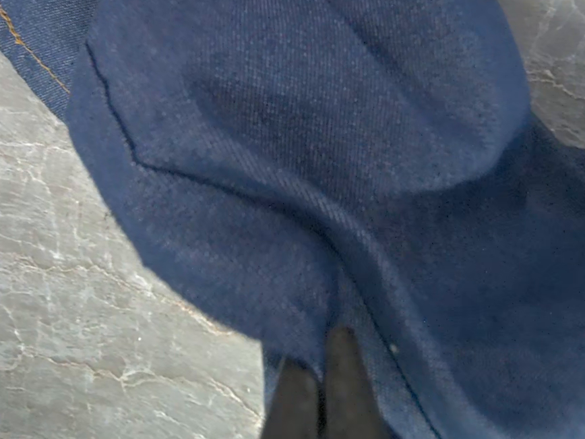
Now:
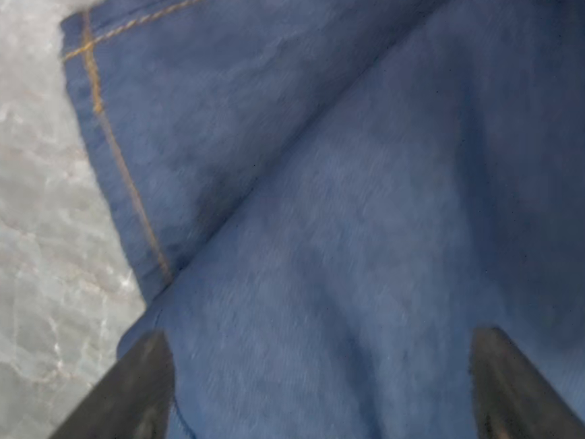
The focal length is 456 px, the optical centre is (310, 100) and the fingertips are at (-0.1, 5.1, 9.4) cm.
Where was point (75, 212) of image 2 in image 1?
[3, 205]
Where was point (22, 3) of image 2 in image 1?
out of view
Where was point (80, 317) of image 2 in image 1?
[28, 298]
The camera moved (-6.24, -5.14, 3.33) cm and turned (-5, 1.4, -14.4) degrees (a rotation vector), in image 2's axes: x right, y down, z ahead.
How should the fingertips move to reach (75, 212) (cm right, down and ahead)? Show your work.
Same point in image 1: (3, 205)
Lens distortion: small
With the camera's turn undone = (3, 205) rotated by (5, -1.4, 14.4) degrees = (-22, 85)
Disparity in y = 85 - 212 = -127 px
Pixels from centre = 85 - 100 = -15 px
Depth = (focal length * move down - pixels from centre * move ahead) / disparity = (456 * (-5.14) - (-15) * 3.33) / (-127) = (-2343.84 - (-49.95)) / (-127) = -2293.89 / (-127) = 18.1 cm
Right of the camera ~ -9.4 cm
Down from the camera ~ 4.1 cm
From the fingertips = (right, down, depth) - fingertips = (-9.4, 4.1, 18.1) - (-0.1, 5.1, 9.4) = (-9.3, -1.0, 8.7) cm
Between the fingers? no
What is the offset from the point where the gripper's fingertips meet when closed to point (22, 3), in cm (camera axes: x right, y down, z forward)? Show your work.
Same point in image 1: out of view, so can't triangulate
Estimated depth ~ 16.3 cm
Right of the camera ~ -10.3 cm
Down from the camera ~ -3.2 cm
From the fingertips = (right, down, depth) - fingertips = (-10.3, -3.2, 16.3) - (-0.1, 5.1, 9.4) = (-10.2, -8.3, 6.9) cm
Between the fingers? no
